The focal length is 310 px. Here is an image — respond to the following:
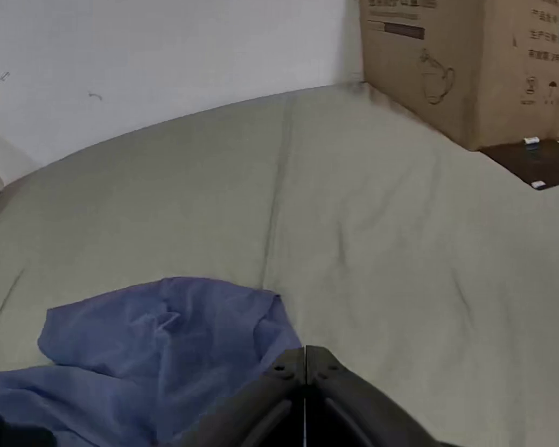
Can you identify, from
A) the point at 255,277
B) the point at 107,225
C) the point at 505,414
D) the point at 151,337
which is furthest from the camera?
the point at 107,225

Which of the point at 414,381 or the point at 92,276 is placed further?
the point at 92,276

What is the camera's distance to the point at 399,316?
28.7 centimetres

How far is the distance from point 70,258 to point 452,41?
0.823m

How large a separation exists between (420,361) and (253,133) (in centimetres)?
60.7

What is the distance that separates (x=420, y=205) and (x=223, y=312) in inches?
12.14

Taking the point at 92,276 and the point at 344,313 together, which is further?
the point at 92,276

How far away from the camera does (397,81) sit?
749 mm

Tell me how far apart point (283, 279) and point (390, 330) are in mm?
135

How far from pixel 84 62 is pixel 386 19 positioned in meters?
0.944

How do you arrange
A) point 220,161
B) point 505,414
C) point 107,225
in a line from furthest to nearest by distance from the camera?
point 220,161 → point 107,225 → point 505,414

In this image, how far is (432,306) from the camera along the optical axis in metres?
0.288

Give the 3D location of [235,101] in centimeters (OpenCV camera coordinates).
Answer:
(-15.4, -41.1, 97.9)

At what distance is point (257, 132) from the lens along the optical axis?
2.336 ft

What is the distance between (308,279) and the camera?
0.347 meters

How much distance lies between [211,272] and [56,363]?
0.787ft

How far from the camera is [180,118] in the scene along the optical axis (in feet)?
3.117

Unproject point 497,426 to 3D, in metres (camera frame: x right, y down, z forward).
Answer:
(0.183, 0.175, 0.177)

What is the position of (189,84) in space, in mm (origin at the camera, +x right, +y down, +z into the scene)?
(-301, -455, 916)

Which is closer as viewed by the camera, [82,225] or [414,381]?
[414,381]

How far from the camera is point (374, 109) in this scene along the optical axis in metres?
0.737

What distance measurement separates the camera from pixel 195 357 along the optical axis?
277mm

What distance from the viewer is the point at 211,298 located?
324 mm
